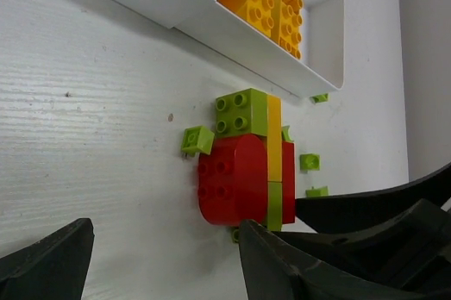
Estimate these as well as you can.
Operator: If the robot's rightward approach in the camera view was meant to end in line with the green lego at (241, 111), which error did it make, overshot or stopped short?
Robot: stopped short
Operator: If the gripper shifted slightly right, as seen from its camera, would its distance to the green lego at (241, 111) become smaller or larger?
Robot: smaller
